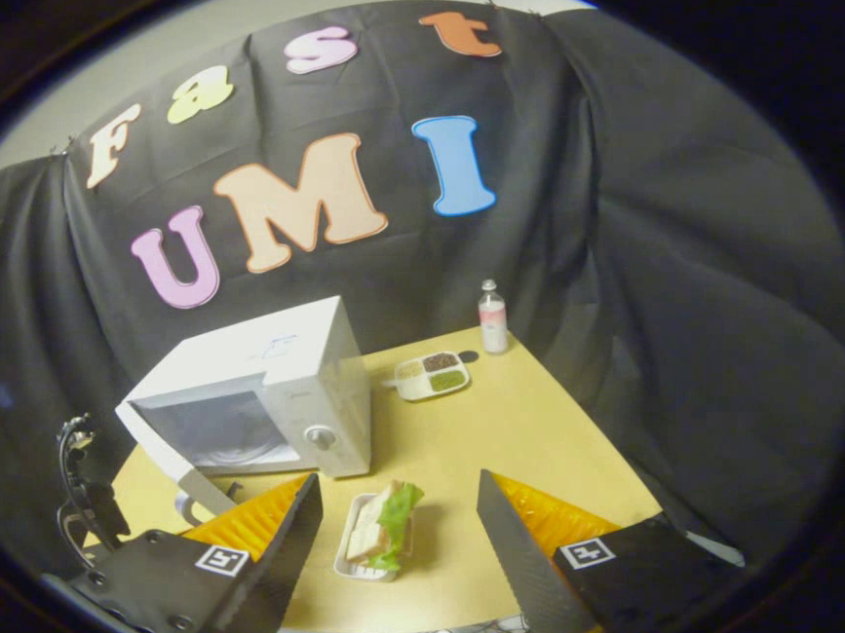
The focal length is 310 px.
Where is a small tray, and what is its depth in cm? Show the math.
Pixel: (431, 369)
Opposite edges: (389, 385), (465, 367)
Size in pixels = sqrt((465 - 389)^2 + (385 - 367)^2) = 78 px
True size ≈ 17.9 cm
Depth = focal length * true size / size in pixels = 310 * 17.9 / 78 = 71.1 cm
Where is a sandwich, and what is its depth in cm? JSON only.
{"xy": [379, 533], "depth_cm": 27.1}
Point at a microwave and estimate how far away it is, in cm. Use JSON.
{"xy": [284, 401], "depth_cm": 40.0}
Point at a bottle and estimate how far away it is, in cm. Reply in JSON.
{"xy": [492, 309], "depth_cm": 66.9}
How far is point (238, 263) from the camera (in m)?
0.713
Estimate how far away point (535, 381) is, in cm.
60.3
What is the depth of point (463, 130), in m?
0.569
